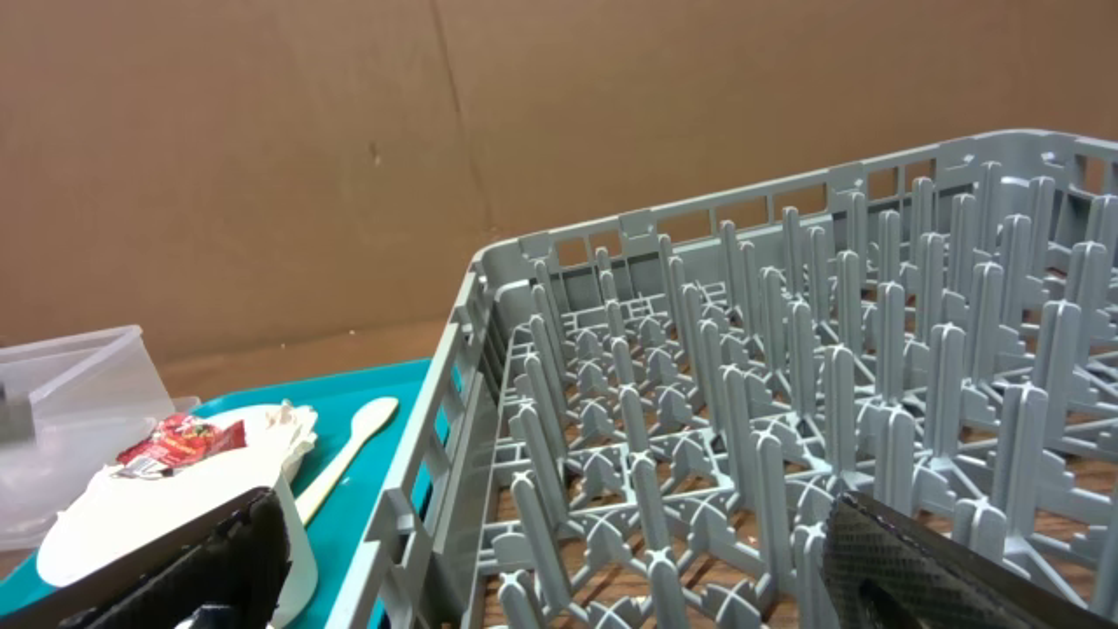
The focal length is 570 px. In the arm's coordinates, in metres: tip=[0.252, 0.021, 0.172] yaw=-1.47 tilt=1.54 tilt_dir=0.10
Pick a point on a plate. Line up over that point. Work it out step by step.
Plate: pixel (158, 507)
Where the gripper would land: below the image
Gap right in the image ≈ -0.327 m
Gap up in the image ≈ 0.226 m
Image right, in the arm's axes = (cos(yaw), sin(yaw)) = (cos(-1.47), sin(-1.47)) = (0.101, -0.995)
Image up, in the arm's axes = (-sin(yaw), cos(yaw)) = (0.995, 0.101)
Move = gap right · image right + gap up · image up = -0.327 · (0.101, -0.995) + 0.226 · (0.995, 0.101) = (0.192, 0.348) m
New position = tip + move = (0.252, 0.021) + (0.192, 0.348) = (0.444, 0.369) m
Length of the move = √(0.192² + 0.348²) = 0.397 m
Already lined up (within 0.02 m)? 0.397 ≥ 0.02, so no
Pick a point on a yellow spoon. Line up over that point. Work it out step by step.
Yellow spoon: pixel (350, 444)
Where the gripper would land: below the image
Gap right in the image ≈ -0.208 m
Gap up in the image ≈ 0.287 m
Image right, in the arm's axes = (cos(yaw), sin(yaw)) = (cos(-1.47), sin(-1.47)) = (0.101, -0.995)
Image up, in the arm's axes = (-sin(yaw), cos(yaw)) = (0.995, 0.101)
Move = gap right · image right + gap up · image up = -0.208 · (0.101, -0.995) + 0.287 · (0.995, 0.101) = (0.265, 0.236) m
New position = tip + move = (0.252, 0.021) + (0.265, 0.236) = (0.517, 0.257) m
Length of the move = √(0.265² + 0.236²) = 0.355 m
Already lined up (within 0.02 m)? 0.355 ≥ 0.02, so no
